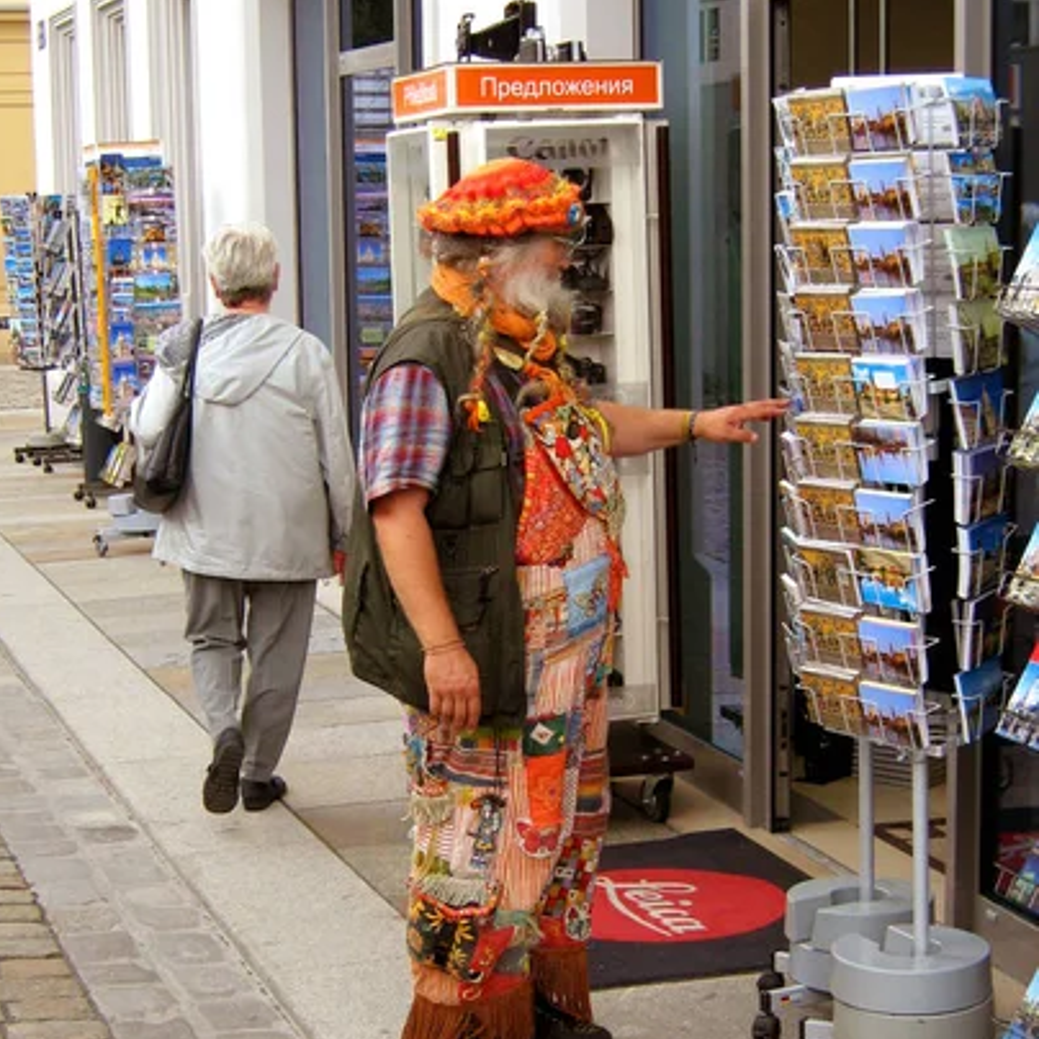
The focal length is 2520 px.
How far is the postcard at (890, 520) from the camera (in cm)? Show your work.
Edges: (857, 520), (924, 520)
Actual size ~ 12.5 cm
Apparent size = 924 - 857 = 67 px
Depth = focal length * actual size / apparent size = 2520 * 12.5 / 67 = 470.1 cm
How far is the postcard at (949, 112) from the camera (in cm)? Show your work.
Edges: (909, 111), (1000, 111)
Actual size ~ 16.5 cm
Apparent size = 1000 - 909 = 91 px
Depth = focal length * actual size / apparent size = 2520 * 16.5 / 91 = 456.9 cm
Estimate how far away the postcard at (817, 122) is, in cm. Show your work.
Edges: (776, 122), (848, 122)
Actual size ~ 13.6 cm
Apparent size = 848 - 776 = 72 px
Depth = focal length * actual size / apparent size = 2520 * 13.6 / 72 = 476.0 cm
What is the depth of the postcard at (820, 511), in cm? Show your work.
Edges: (780, 509), (857, 510)
Actual size ~ 14.7 cm
Apparent size = sqrt((857 - 780)**2 + (510 - 509)**2) = 77 px
Depth = focal length * actual size / apparent size = 2520 * 14.7 / 77 = 481.1 cm
